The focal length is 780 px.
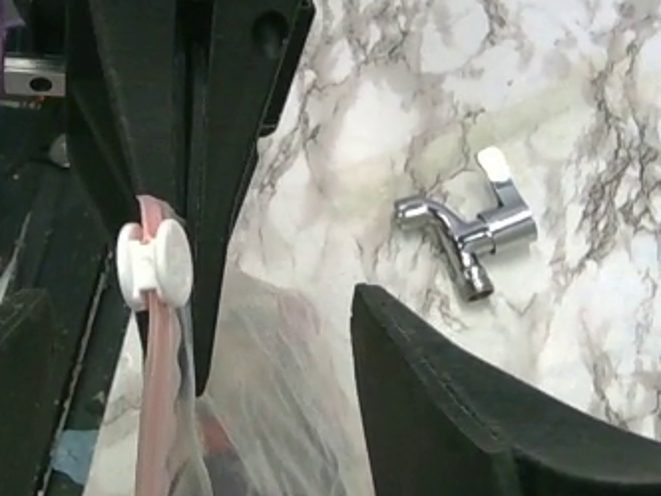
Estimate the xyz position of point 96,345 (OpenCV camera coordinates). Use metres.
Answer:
(-0.157, 0.065, 0.513)

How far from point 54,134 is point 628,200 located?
414 mm

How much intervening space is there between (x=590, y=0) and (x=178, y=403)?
0.57 metres

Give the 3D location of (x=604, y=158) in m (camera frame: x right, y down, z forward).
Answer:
(0.187, -0.063, 0.563)

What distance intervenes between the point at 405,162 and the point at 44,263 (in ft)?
0.87

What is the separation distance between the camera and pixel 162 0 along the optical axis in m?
0.15

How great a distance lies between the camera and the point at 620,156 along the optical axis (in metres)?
0.56

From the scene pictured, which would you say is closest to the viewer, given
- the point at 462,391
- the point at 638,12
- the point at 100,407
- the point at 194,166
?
the point at 462,391

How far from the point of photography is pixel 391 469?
11.0 cm

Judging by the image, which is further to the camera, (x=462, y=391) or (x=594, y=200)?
(x=594, y=200)

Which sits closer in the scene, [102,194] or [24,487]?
[24,487]

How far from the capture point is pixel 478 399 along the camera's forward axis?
92 mm

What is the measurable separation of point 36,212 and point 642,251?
1.359 feet

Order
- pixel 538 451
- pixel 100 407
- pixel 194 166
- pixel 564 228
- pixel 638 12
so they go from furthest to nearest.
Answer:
pixel 638 12 > pixel 564 228 > pixel 100 407 > pixel 194 166 > pixel 538 451

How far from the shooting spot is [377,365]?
0.12m

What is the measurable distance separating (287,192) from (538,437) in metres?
0.48

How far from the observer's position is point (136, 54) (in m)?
0.15

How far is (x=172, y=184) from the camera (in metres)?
0.16

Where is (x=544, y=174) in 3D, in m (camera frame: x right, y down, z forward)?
(0.146, -0.052, 0.559)

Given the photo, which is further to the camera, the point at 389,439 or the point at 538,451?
the point at 389,439

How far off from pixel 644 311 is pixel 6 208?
0.44 metres

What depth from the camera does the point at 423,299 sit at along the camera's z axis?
51.9 centimetres

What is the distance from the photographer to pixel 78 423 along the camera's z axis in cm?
49.2
